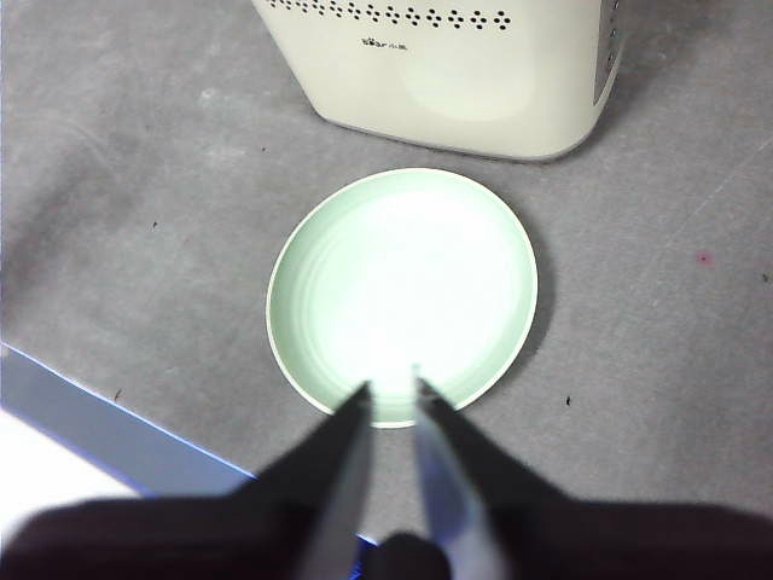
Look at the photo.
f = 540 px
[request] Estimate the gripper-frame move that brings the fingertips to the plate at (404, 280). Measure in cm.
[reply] 1 cm right, 7 cm down and 27 cm forward
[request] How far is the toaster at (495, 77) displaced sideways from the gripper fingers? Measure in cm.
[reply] 6 cm right
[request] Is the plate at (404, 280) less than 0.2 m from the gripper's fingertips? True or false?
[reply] false
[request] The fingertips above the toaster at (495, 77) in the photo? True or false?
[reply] false
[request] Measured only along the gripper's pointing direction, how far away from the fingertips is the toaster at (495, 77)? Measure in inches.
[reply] around 10 in
